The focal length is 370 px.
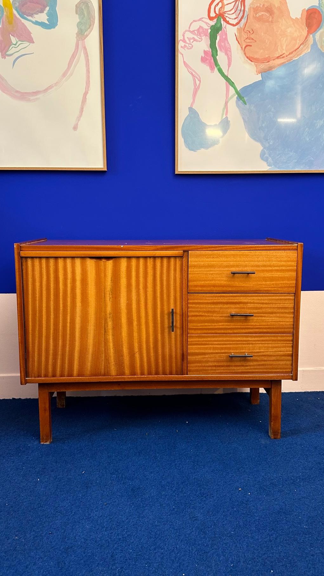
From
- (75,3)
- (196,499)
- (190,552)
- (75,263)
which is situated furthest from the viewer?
(75,3)

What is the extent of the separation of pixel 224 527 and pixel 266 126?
164 cm

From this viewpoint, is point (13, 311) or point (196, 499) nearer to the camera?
point (196, 499)

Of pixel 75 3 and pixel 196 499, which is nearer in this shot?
pixel 196 499

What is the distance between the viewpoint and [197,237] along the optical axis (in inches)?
72.7

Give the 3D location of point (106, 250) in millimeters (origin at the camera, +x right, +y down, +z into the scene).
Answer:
(-203, -138, 1355)

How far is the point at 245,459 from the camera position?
4.40 ft

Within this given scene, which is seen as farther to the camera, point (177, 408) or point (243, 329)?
point (177, 408)

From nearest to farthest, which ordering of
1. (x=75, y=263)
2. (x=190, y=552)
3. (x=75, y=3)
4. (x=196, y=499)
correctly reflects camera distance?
(x=190, y=552)
(x=196, y=499)
(x=75, y=263)
(x=75, y=3)

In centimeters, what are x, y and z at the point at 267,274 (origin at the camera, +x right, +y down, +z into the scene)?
(39, -5, 139)

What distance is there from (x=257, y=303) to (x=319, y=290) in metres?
0.68

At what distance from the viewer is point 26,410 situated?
5.75 feet

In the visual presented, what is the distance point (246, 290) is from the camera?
1.40 m

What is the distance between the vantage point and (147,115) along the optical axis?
176 centimetres

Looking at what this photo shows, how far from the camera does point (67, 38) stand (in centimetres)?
167

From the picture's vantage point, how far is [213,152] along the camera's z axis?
1767 mm

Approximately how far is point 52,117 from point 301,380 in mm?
1794

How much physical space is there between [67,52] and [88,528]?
1.87 meters

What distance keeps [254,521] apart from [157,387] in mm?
549

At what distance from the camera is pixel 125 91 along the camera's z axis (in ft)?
5.69

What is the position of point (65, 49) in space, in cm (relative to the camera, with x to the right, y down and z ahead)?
(-44, -109, 167)

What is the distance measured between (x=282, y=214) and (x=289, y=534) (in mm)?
1357

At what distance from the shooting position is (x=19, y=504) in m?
1.14
